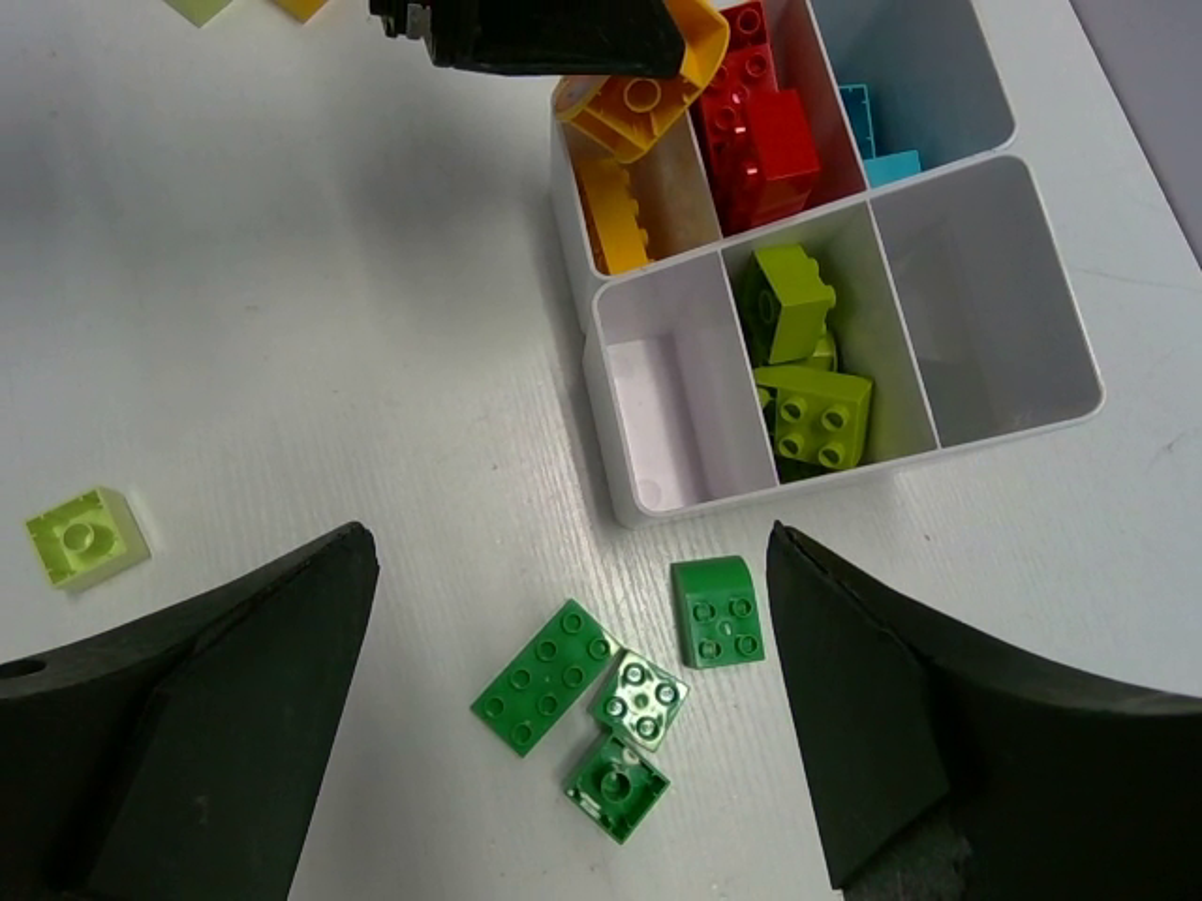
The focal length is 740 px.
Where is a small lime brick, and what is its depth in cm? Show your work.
Location: (89, 539)
Endpoints: (68, 501), (105, 579)
Apparent span = √((105 - 68)² + (579 - 501)²) = 86 px
Real span ≈ 3.6 cm
Depth = focal length × real span / apparent span = 740 × 3.6 / 86 = 31.0 cm
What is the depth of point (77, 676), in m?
0.073
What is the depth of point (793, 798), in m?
0.327
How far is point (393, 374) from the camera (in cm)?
34.9
